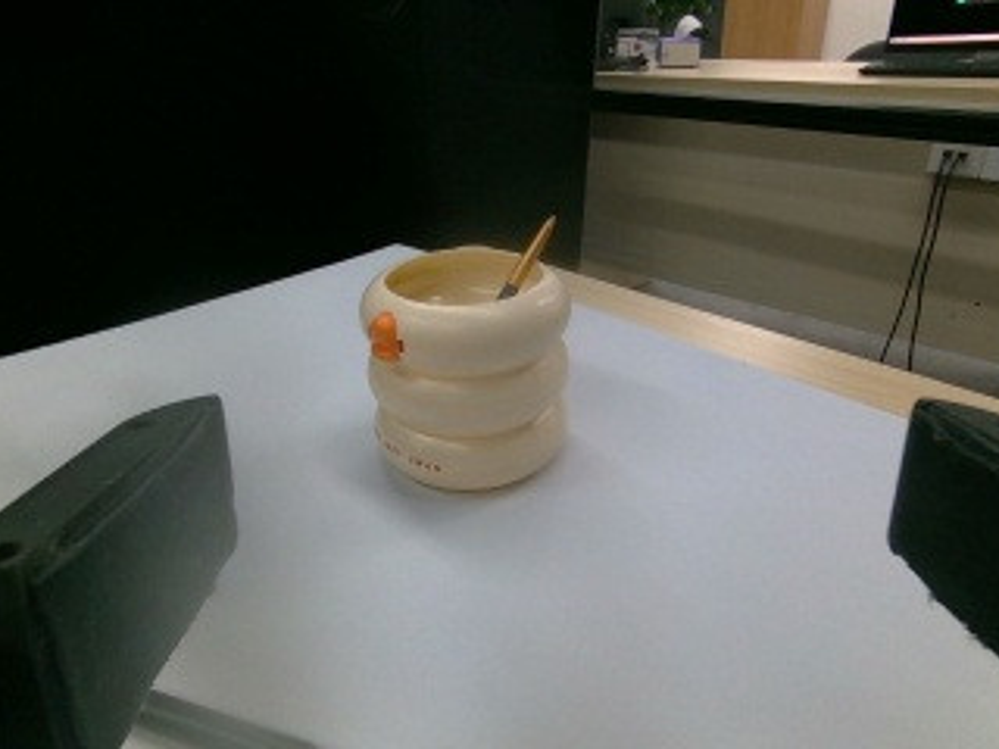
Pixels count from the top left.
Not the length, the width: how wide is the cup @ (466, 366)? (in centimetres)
Something like 9.5 cm.
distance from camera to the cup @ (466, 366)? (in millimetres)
Roughly 300 mm.
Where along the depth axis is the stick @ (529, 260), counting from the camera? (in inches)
The depth is 13.5 in.
